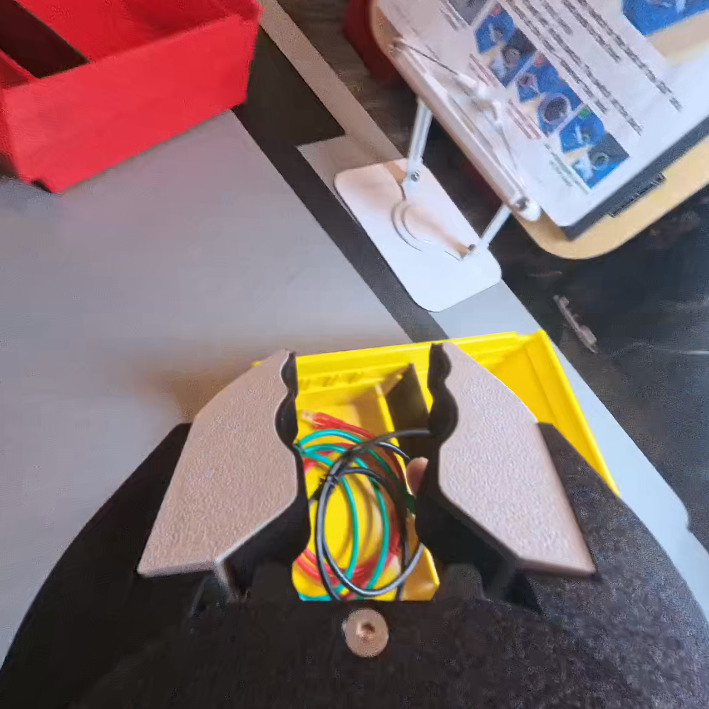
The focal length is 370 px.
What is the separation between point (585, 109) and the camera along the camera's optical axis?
0.973 ft

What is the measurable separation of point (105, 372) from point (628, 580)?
0.365 meters

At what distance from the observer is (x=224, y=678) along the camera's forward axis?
43mm

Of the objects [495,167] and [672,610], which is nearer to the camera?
[672,610]

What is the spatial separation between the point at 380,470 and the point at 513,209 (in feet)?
0.901

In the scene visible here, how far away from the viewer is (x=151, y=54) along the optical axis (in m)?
0.347

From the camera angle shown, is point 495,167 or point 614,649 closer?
point 614,649

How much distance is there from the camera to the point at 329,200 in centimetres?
47.9

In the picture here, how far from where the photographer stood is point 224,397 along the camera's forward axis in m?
0.101

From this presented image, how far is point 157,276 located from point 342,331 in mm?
190

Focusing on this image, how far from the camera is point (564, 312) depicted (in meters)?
1.578

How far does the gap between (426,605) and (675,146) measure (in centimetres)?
36.7

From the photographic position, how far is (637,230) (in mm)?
297

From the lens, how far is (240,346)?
36.3 centimetres

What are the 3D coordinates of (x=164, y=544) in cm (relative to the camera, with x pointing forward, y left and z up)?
(6.3, 3.3, -3.4)

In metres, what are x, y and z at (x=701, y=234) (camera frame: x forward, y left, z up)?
(1.230, -1.176, 0.402)

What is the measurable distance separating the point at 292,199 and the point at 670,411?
1.903m

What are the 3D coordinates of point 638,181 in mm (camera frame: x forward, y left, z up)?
(287, -222, 134)

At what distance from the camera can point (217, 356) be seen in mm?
351

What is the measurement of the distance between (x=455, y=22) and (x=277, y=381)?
1.284 ft
